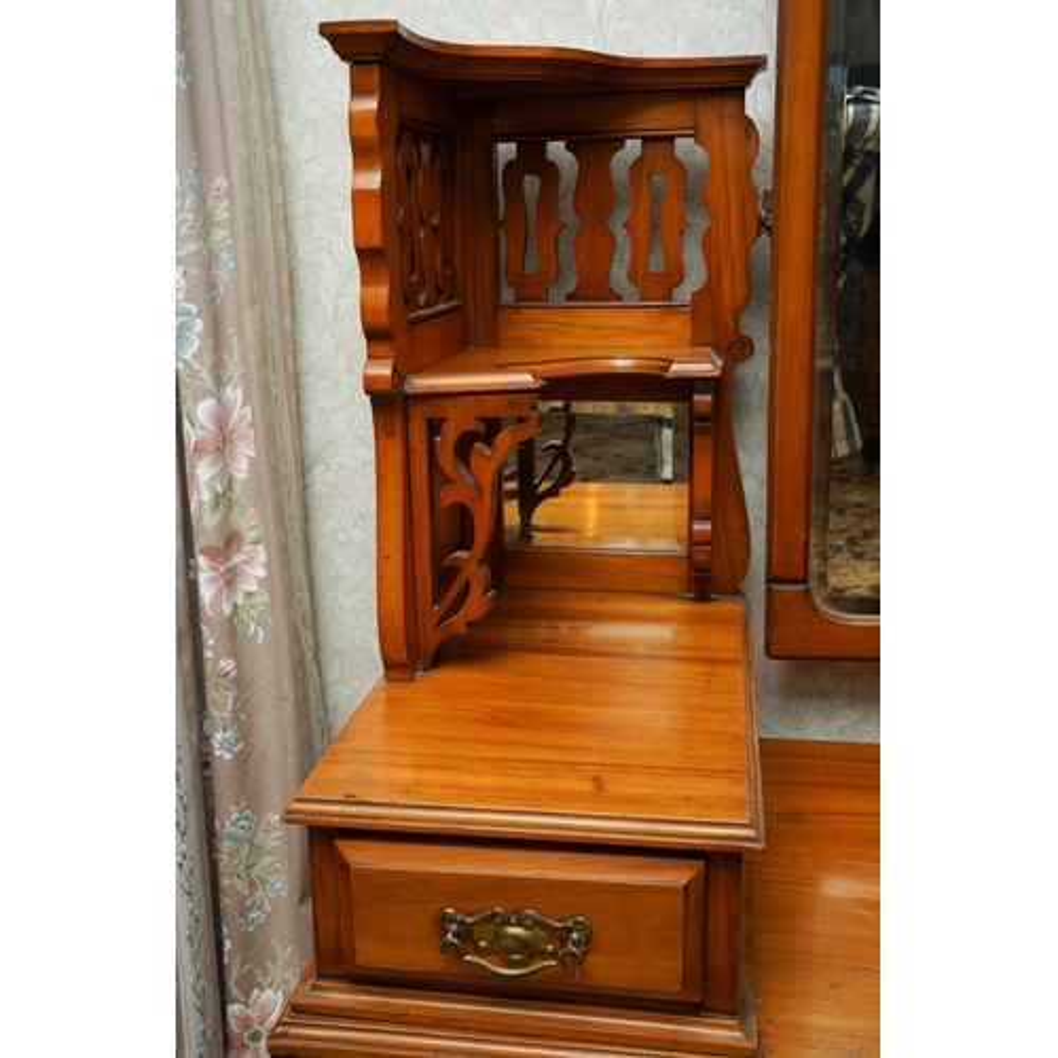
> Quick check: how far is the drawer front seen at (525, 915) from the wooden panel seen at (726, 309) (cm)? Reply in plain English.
Around 57 centimetres, point to point.
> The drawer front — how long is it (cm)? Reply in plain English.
It's about 22 centimetres long.
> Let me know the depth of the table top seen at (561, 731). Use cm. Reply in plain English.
127 centimetres, roughly.
